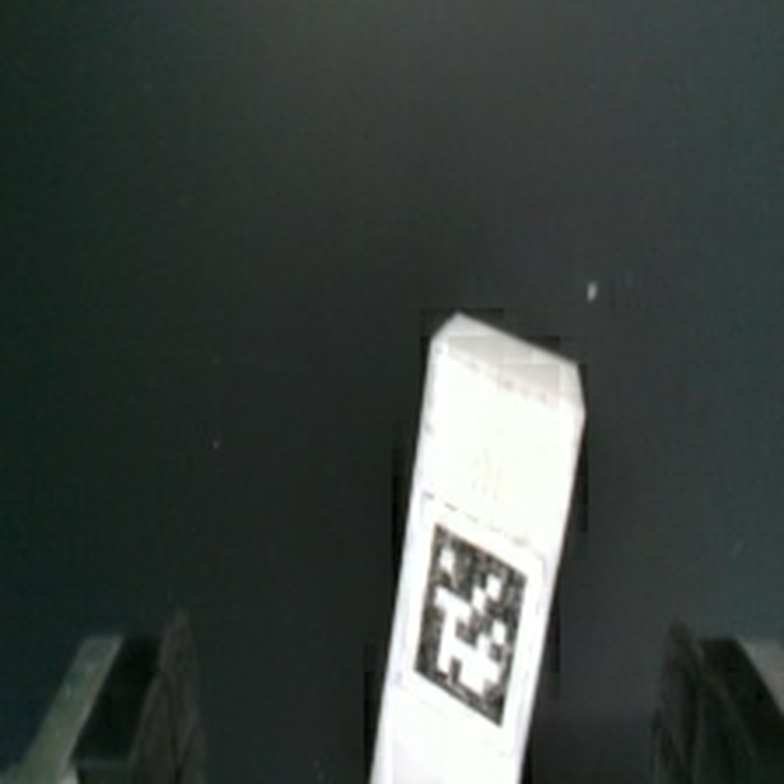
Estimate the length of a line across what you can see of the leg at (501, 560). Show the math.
True size ~ 3.1 cm
Endpoints: (404, 547), (557, 568)
Apparent size = sqrt((557 - 404)**2 + (568 - 547)**2) = 154 px
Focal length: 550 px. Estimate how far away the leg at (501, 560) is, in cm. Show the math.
Depth = focal length * true size / apparent size = 550 * 3.1 / 154 = 11.1 cm
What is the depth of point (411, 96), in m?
0.138
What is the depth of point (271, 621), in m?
0.165
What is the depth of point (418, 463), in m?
0.116
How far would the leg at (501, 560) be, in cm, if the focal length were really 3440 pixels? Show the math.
Depth = focal length * true size / apparent size = 3440 * 3.1 / 154 = 69.2 cm
